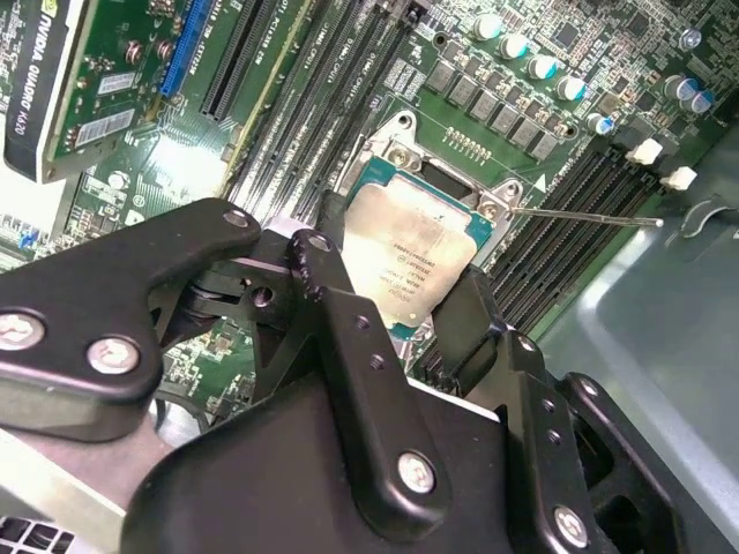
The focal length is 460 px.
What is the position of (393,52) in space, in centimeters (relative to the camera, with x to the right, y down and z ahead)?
(1.0, -8.6, 17.5)

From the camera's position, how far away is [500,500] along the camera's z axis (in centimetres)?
7.3

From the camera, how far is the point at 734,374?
15.0cm

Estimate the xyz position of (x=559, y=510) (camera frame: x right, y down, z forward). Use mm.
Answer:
(29, 36, 68)

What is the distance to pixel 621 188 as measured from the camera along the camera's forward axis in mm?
199

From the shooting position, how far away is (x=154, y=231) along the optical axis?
8.6 cm

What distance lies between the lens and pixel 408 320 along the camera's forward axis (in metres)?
0.155

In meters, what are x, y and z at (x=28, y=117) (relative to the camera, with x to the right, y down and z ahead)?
(-0.088, -0.041, 0.118)

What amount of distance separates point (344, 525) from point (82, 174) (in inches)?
7.83

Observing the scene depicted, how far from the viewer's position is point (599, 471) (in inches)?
3.99

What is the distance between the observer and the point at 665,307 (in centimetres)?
18.6

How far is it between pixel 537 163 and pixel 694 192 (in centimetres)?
6.9

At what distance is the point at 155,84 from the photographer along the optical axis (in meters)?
0.163

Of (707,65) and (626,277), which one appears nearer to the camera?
(707,65)

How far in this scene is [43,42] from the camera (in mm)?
110

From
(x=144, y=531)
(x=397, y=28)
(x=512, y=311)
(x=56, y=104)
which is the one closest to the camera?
(x=144, y=531)

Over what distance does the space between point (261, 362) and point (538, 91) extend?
0.508 ft

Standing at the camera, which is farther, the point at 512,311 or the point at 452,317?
the point at 512,311

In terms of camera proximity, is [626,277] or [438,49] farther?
[626,277]

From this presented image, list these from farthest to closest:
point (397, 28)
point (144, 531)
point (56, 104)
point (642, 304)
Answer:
point (642, 304)
point (397, 28)
point (56, 104)
point (144, 531)

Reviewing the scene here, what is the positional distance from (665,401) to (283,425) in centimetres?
15.9

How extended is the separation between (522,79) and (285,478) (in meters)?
0.176

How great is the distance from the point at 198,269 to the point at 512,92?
0.149 m
